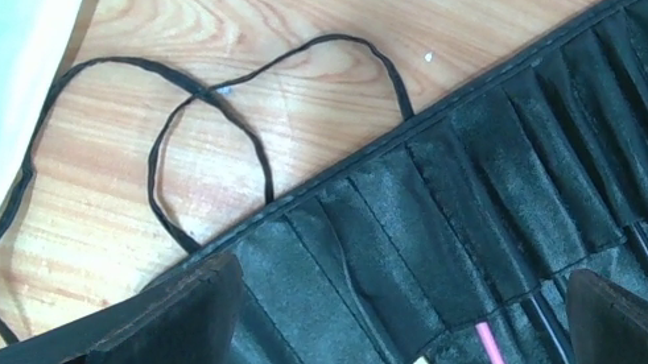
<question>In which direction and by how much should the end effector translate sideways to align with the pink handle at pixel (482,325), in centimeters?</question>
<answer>Right by 3.4 cm</answer>
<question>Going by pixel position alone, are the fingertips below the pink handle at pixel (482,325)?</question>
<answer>No</answer>
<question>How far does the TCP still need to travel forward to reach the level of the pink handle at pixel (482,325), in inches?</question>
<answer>About 1.6 in</answer>
